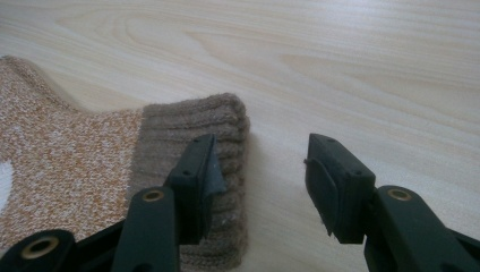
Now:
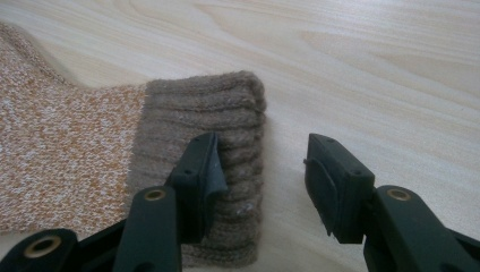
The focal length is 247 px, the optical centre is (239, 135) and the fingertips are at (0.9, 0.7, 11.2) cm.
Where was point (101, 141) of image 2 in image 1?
[102, 160]
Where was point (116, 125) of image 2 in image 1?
[115, 145]
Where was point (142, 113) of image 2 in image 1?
[139, 134]
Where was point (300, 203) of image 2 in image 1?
[284, 214]
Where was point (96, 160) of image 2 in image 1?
[99, 178]
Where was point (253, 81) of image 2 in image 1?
[235, 101]
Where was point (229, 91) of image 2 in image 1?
[214, 109]
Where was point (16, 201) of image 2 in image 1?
[27, 218]
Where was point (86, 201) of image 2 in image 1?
[90, 215]
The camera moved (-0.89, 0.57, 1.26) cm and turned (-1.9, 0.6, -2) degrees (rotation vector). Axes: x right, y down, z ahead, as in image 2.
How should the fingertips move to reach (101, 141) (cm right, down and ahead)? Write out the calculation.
Same point in image 1: (102, 160)
Lens distortion: small
Without the rotation = (102, 160) rotated by (1.9, -0.6, 2) degrees = (98, 147)
Shift in y = 147 - 141 = 6 px, too small to triangulate
Estimated depth ≈ 14.1 cm
Right of the camera = (x - centre x) × depth / focal length = (101 - 239) × 14.1 / 247 = -7.9 cm
Down from the camera = (y - centre y) × depth / focal length = (141 - 135) × 14.1 / 247 = 0.3 cm
Offset = (right, down, depth) - fingertips = (-7.9, 0.3, 14.1) - (0.9, 0.7, 11.2) = (-8.8, -0.4, 2.9) cm
Between the fingers? no
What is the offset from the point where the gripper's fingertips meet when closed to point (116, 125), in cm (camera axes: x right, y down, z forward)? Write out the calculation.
Same point in image 1: (115, 145)
Lens distortion: small
Without the rotation = (115, 145) rotated by (1.9, -0.6, 2) degrees = (112, 132)
Shift in y = 132 - 125 = 7 px, too small to triangulate
Estimated depth ≈ 14.3 cm
Right of the camera = (x - centre x) × depth / focal length = (116 - 239) × 14.3 / 247 = -7.1 cm
Down from the camera = (y - centre y) × depth / focal length = (125 - 135) × 14.3 / 247 = -0.6 cm
Offset = (right, down, depth) - fingertips = (-7.1, -0.6, 14.3) - (0.9, 0.7, 11.2) = (-8.0, -1.3, 3.1) cm
Between the fingers? no
